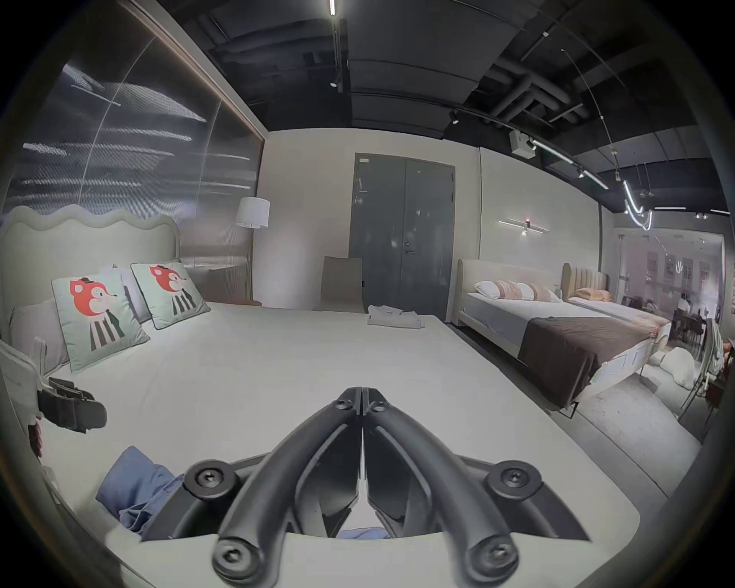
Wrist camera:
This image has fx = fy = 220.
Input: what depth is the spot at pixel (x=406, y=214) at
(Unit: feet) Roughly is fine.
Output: Roughly 9 feet.
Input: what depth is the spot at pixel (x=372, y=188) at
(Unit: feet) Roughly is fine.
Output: Roughly 9 feet.
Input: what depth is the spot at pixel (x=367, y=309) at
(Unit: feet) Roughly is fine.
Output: Roughly 10 feet.
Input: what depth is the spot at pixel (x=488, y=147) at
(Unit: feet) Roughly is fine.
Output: Roughly 9 feet.
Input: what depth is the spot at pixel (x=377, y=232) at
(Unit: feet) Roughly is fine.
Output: Roughly 9 feet.
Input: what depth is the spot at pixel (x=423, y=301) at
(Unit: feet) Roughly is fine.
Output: Roughly 10 feet.
